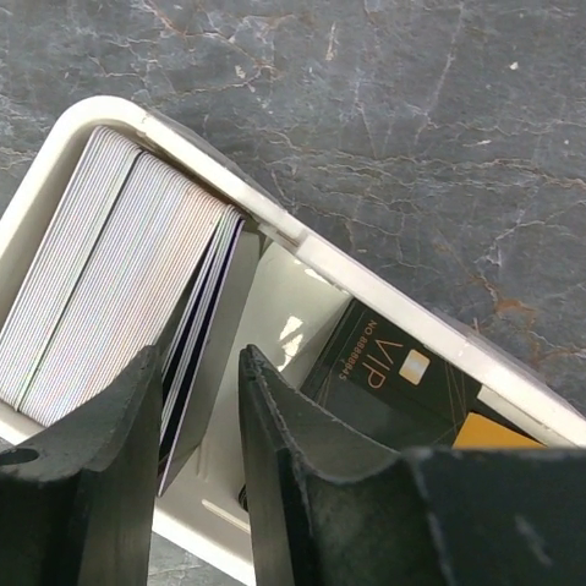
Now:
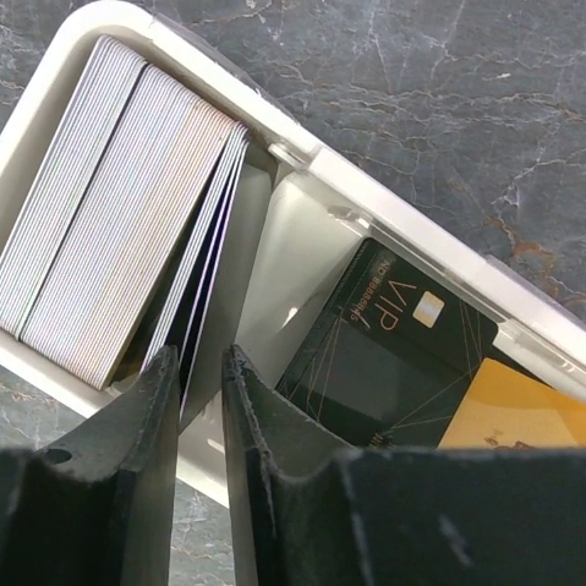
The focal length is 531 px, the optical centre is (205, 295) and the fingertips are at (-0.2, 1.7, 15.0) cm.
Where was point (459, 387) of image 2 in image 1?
[450, 437]
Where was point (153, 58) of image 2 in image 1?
[147, 146]
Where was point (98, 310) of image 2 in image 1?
[96, 379]
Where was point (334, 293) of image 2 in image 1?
[324, 352]
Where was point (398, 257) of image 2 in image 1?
[382, 318]
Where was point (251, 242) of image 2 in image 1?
[242, 306]
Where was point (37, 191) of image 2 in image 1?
[37, 267]
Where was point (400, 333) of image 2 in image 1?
[392, 387]
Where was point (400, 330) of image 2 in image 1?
[391, 385]
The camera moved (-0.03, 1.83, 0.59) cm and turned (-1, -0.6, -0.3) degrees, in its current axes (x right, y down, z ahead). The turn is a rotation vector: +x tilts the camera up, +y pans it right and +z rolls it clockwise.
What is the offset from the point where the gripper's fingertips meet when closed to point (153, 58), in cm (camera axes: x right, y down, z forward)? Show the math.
In image 1: (147, 146)
Lens distortion: small
Corrected for the turn = (147, 146) rotated by (1, 0.6, 0.3) degrees = (153, 136)
Parallax in y = 136 - 58 = 78 px
Pixels from centre = 136 - 295 = -159 px
Depth = (focal length * move down - pixels from centre * move ahead) / parallax = (531 * 1.83 - (-159) * 0.59) / 78 = (971.73 - (-93.81)) / 78 = 1065.54 / 78 = 13.7 cm
Right of the camera = (x - centre x) * depth / focal length = (153 - 205) * 13.7 / 531 = -1.3 cm
Down from the camera = (y - centre y) * depth / focal length = (58 - 295) * 13.7 / 531 = -6.1 cm
From the fingertips = (right, down, depth) - fingertips = (-1.3, -6.1, 13.7) - (-0.2, 1.7, 15.0) = (-1.1, -7.8, -1.3) cm
If I closed now, would that point be between the fingertips? no
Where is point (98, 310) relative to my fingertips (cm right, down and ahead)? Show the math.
In image 1: (96, 379)
Lens distortion: small
Corrected for the turn = (96, 379) rotated by (1, 0.6, 0.3) degrees = (102, 369)
Parallax in y = 369 - 310 = 59 px
Pixels from centre = 369 - 295 = 74 px
Depth = (focal length * move down - pixels from centre * move ahead) / parallax = (531 * 1.83 - 74 * 0.59) / 59 = (971.73 - 43.66) / 59 = 928.07 / 59 = 15.7 cm
Right of the camera = (x - centre x) * depth / focal length = (98 - 205) * 15.7 / 531 = -3.2 cm
Down from the camera = (y - centre y) * depth / focal length = (310 - 295) * 15.7 / 531 = 0.4 cm
From the fingertips = (right, down, depth) - fingertips = (-3.2, 0.4, 15.7) - (-0.2, 1.7, 15.0) = (-3.0, -1.3, 0.7) cm
If I closed now, would that point be between the fingertips? maybe
